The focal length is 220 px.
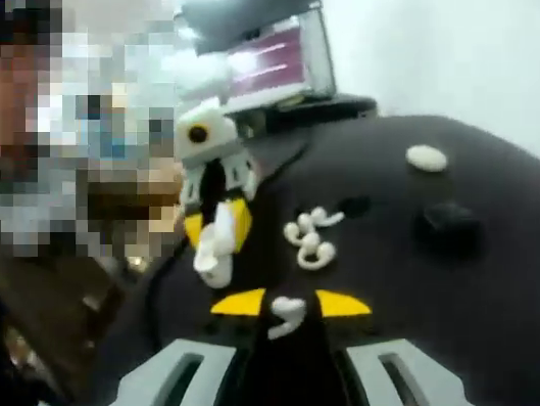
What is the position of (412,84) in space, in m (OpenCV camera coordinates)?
(0.589, -0.497, 0.660)

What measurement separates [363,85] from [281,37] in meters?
0.899

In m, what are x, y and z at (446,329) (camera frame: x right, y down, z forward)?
(0.098, 0.076, 0.077)

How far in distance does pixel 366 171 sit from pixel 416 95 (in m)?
0.729

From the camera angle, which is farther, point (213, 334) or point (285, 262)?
point (285, 262)

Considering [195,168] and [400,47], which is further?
[400,47]

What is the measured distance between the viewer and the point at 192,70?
209.4 cm

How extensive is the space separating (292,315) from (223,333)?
0.058 m

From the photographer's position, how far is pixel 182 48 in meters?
1.947

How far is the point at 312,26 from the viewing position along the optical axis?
171.3cm

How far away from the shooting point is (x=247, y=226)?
0.199m

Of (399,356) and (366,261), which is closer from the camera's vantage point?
(399,356)

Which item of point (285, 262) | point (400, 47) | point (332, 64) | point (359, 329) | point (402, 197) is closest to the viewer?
point (359, 329)

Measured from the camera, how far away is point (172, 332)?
0.127 m

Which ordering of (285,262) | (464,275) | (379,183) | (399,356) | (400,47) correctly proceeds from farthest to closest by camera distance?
(400,47) > (379,183) > (285,262) > (464,275) > (399,356)

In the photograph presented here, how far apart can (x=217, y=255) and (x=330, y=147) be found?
1.099ft

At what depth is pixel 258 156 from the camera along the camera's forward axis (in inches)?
17.76

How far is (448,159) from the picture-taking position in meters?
0.250

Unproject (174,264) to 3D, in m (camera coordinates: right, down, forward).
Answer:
(-0.098, 0.062, 0.198)

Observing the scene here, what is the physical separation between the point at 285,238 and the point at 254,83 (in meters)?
0.736

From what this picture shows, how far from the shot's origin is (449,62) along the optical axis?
1.257ft

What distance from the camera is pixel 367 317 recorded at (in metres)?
0.074

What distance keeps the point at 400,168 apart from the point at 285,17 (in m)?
0.599
